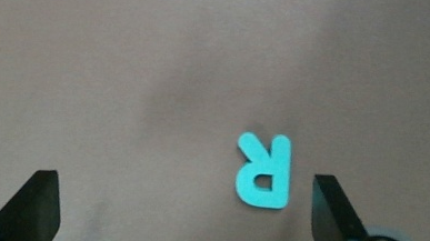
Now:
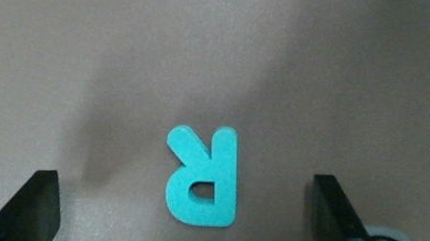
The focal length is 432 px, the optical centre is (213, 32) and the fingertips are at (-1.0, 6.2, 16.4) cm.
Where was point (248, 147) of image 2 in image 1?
[298, 150]
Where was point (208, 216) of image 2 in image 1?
[267, 199]
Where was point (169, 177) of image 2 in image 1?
[238, 170]
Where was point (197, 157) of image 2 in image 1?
[260, 156]
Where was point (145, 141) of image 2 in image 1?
[220, 142]
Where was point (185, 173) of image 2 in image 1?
[250, 168]
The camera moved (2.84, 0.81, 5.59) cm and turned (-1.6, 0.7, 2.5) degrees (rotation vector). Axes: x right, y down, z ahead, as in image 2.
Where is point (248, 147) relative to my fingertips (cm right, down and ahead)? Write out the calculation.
In image 1: (298, 150)
Lens distortion: small
Corrected for the turn = (298, 150) rotated by (1.6, -0.7, -2.5) degrees = (297, 133)
Disparity in x = 297 - 248 = 49 px
Pixels from centre = 297 - 213 = 84 px
Depth = (focal length * move right - pixels from centre * move ahead) / disparity = (432 * 2.84 - 84 * 5.59) / 49 = (1226.88 - 469.56) / 49 = 757.32 / 49 = 15.5 cm
Right of the camera = (x - centre x) * depth / focal length = (248 - 213) * 15.5 / 432 = 1.3 cm
Down from the camera = (y - centre y) * depth / focal length = (147 - 32) * 15.5 / 432 = 4.1 cm
From the fingertips = (right, down, depth) - fingertips = (1.3, 4.1, 15.5) - (-1.0, 6.2, 16.4) = (2.3, -2.1, -0.9) cm
Between the fingers? no
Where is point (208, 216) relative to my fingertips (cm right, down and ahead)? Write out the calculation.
In image 1: (267, 199)
Lens distortion: small
Corrected for the turn = (267, 199) rotated by (1.6, -0.7, -2.5) degrees = (268, 183)
Disparity in x = 268 - 208 = 60 px
Pixels from centre = 268 - 213 = 55 px
Depth = (focal length * move right - pixels from centre * move ahead) / disparity = (432 * 2.84 - 55 * 5.59) / 60 = (1226.88 - 307.45) / 60 = 919.43 / 60 = 15.3 cm
Right of the camera = (x - centre x) * depth / focal length = (208 - 213) * 15.3 / 432 = -0.2 cm
Down from the camera = (y - centre y) * depth / focal length = (216 - 32) * 15.3 / 432 = 6.5 cm
From the fingertips = (right, down, depth) - fingertips = (-0.2, 6.5, 15.3) - (-1.0, 6.2, 16.4) = (0.8, 0.3, -1.1) cm
Between the fingers? yes
